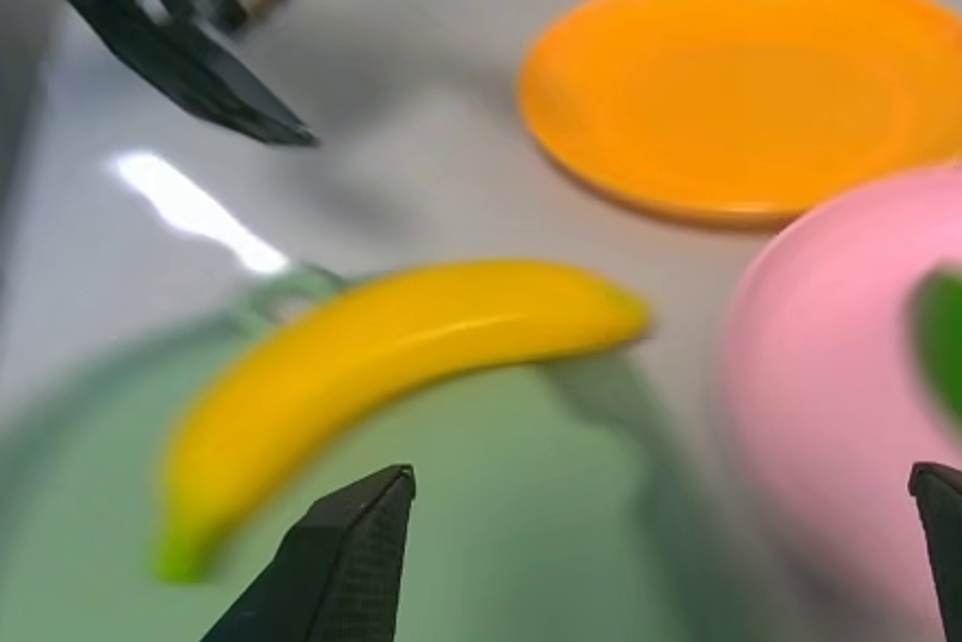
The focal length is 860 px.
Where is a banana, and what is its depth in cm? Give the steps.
Location: (410, 329)
Opposite edges: (163, 496), (576, 267)
Apparent span = √((576 − 163)² + (496 − 267)²) = 472 px
Real span ≈ 13.9 cm
Distance from the camera = focal length × real span ÷ apparent span = 860 × 13.9 ÷ 472 = 25.3 cm
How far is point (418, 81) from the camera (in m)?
0.42
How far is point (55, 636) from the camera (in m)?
0.23
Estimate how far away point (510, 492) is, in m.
0.25
